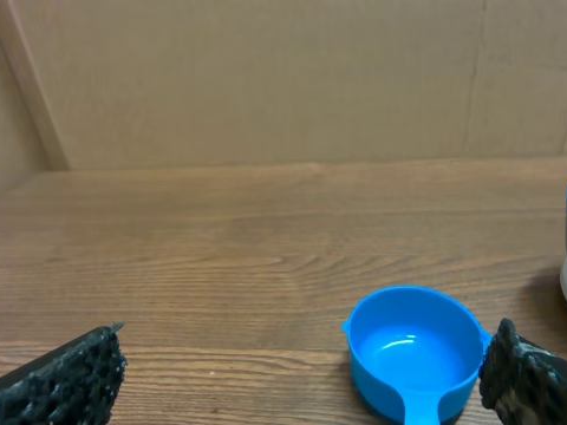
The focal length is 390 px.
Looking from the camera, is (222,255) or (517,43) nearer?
(222,255)

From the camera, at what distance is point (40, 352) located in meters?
0.331

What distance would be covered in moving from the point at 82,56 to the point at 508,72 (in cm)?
62.0

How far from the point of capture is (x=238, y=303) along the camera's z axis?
353mm

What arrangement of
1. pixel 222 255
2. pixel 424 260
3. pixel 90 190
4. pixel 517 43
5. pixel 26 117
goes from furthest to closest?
pixel 26 117
pixel 90 190
pixel 517 43
pixel 222 255
pixel 424 260

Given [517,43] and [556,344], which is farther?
[517,43]

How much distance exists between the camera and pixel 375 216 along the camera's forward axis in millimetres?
457

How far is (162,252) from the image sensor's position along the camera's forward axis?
1.450 ft

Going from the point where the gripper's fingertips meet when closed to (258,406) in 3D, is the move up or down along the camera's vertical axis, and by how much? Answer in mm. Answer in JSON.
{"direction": "down", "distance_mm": 99}

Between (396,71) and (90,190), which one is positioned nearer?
(396,71)

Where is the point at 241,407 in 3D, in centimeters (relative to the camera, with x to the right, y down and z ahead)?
(-2.8, 13.4, 26.4)

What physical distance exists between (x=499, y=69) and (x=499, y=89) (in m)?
0.028

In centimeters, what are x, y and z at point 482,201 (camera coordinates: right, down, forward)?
(24.7, -1.4, 45.9)

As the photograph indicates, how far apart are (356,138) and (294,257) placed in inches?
10.57

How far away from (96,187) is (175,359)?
41.5 cm

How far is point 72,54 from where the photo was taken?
0.591 metres

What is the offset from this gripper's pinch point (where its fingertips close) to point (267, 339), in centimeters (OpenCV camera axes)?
(-1.8, 6.9, 21.7)

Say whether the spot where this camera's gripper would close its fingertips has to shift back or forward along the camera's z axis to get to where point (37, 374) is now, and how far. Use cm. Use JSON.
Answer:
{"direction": "back", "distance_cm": 2.4}

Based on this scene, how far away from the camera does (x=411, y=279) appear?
1.165ft

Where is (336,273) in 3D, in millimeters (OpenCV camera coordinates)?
(52, 60, 375)

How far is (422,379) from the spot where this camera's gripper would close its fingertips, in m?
0.207

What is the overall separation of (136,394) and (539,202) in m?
0.470

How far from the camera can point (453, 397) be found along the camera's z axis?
0.208m

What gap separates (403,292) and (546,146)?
44.8cm

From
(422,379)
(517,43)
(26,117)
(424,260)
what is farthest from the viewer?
(26,117)

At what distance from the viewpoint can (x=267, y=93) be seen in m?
0.577

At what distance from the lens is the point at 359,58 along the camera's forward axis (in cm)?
53.3
